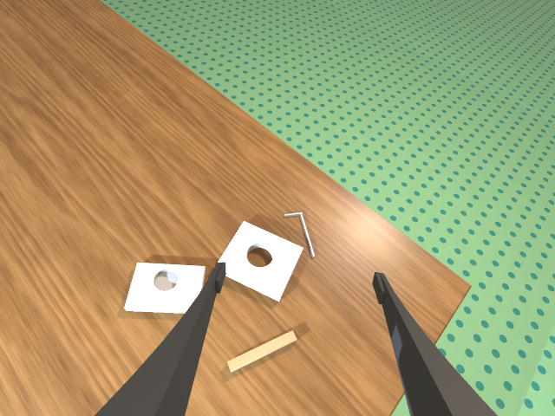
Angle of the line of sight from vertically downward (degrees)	36
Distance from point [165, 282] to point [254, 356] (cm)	11.3
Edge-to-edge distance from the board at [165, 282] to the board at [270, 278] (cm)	1.0
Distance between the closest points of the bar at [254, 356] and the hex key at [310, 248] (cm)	8.3
